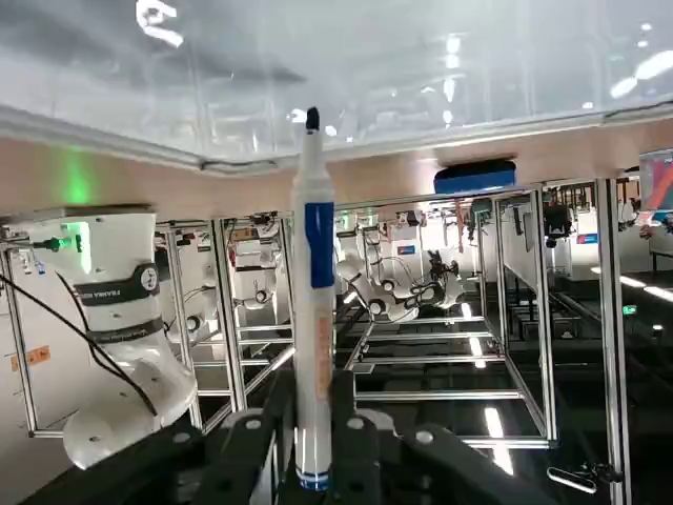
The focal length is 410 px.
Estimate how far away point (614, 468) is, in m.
1.121
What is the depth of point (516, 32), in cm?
11.9
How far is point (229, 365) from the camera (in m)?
1.507
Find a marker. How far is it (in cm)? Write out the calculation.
Pixel: (312, 315)
Opposite edges: (294, 298), (333, 298)
Size in the image = 333 - 294 = 39 px
Actual size ≈ 1.2 cm
Distance from the camera = focal length × actual size / size in the image = 410 × 1.2 / 39 = 12.6 cm
